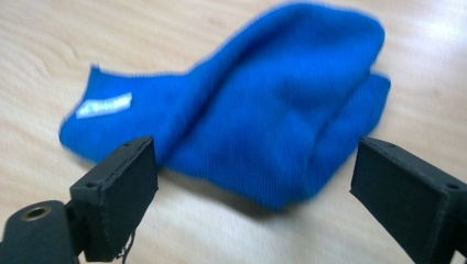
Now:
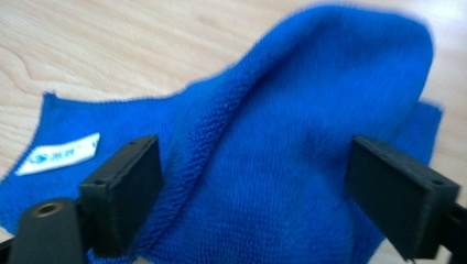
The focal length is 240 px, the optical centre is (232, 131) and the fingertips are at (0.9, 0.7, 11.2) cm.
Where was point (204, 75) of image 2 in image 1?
[205, 55]
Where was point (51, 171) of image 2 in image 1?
[98, 117]
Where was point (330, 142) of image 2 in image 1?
[298, 96]
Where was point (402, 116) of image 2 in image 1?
[356, 80]
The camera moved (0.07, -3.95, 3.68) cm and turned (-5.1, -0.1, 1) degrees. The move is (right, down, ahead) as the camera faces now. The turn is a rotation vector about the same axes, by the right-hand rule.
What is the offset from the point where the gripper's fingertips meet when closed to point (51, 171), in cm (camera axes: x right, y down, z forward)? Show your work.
In image 1: (98, 117)
Lens distortion: small
Corrected for the turn = (98, 117) rotated by (5.1, 0.1, -1) degrees = (97, 98)
Shift in y = 98 − 171 = -73 px
Pixels from centre = 98 − 131 = -33 px
Depth = (focal length × move down − pixels from centre × move ahead) / shift = (240 × (-3.95) − (-33) × 3.68) / (-73) = (-948 − (-121.44)) / (-73) = -826.56 / (-73) = 11.3 cm
Right of the camera = (x − centre x) × depth / focal length = (51 − 232) × 11.3 / 240 = -8.5 cm
Down from the camera = (y − centre y) × depth / focal length = (171 − 131) × 11.3 / 240 = 1.9 cm
Offset = (right, down, depth) − fingertips = (-8.5, 1.9, 11.3) − (0.9, 0.7, 11.2) = (-9.4, 1.2, 0.1) cm
Between the fingers? no
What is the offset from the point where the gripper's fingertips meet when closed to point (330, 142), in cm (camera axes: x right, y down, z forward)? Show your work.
In image 1: (298, 96)
Lens distortion: small
Corrected for the turn = (298, 96) rotated by (5.1, 0.1, -1) degrees = (299, 73)
Shift in y = 73 − 142 = -69 px
Pixels from centre = 73 − 131 = -58 px
Depth = (focal length × move down − pixels from centre × move ahead) / shift = (240 × (-3.95) − (-58) × 3.68) / (-69) = (-948 − (-213.44)) / (-69) = -734.56 / (-69) = 10.6 cm
Right of the camera = (x − centre x) × depth / focal length = (330 − 232) × 10.6 / 240 = 4.3 cm
Down from the camera = (y − centre y) × depth / focal length = (142 − 131) × 10.6 / 240 = 0.5 cm
Offset = (right, down, depth) − fingertips = (4.3, 0.5, 10.6) − (0.9, 0.7, 11.2) = (3.4, -0.2, -0.6) cm
Between the fingers? maybe
